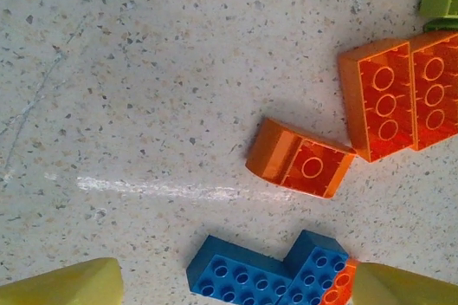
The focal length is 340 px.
In camera directions, the small blue brick at (227, 272) must be moved to the orange curved lego at (288, 157) by 3.4 cm right, 7.1 cm up and 2.0 cm back.
In this photo, the way the orange brick at (375, 70) must go, left or right, to reach the orange curved lego at (288, 157) is left.
the on-screen vertical direction for getting the orange curved lego at (288, 157) to the orange brick at (375, 70) is up
